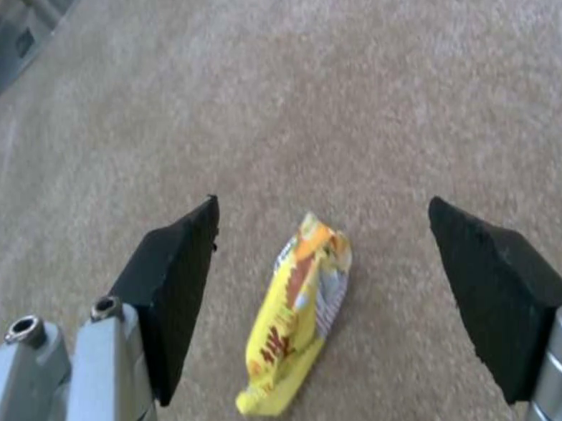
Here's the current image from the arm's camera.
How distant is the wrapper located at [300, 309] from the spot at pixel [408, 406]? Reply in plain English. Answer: Straight-line distance, the spot at pixel [408, 406] to the wrapper located at [300, 309]: 7.5cm.
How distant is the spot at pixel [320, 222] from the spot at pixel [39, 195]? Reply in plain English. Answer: Straight-line distance, the spot at pixel [39, 195] to the spot at pixel [320, 222]: 45.6cm.
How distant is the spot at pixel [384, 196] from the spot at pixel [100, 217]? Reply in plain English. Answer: Straight-line distance, the spot at pixel [100, 217] to the spot at pixel [384, 196]: 33.4cm.
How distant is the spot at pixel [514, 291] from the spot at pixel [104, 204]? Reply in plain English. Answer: Straight-line distance, the spot at pixel [104, 204] to the spot at pixel [514, 291]: 43.8cm.
